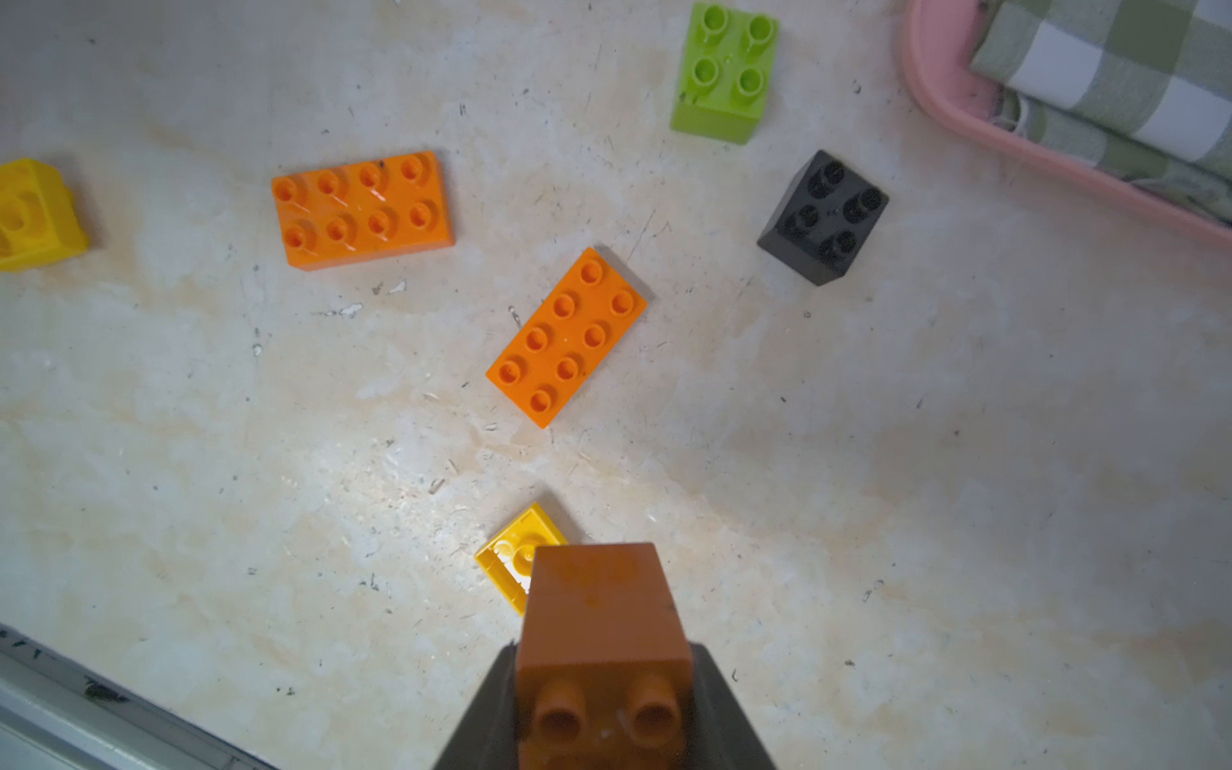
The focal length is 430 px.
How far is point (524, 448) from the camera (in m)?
0.18
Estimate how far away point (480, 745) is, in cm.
6.5
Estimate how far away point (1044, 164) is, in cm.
16.3
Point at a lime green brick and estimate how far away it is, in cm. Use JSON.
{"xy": [733, 38], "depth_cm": 15.1}
